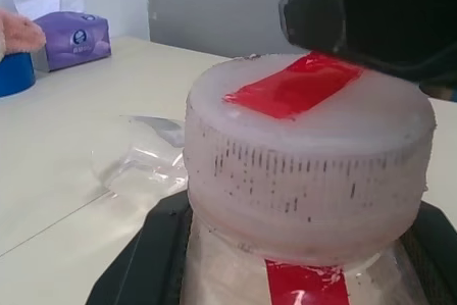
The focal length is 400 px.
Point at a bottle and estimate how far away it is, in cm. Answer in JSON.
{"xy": [307, 236], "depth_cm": 6.0}
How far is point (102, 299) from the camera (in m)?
0.062
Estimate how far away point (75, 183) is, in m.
0.323
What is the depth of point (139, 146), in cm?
28.5
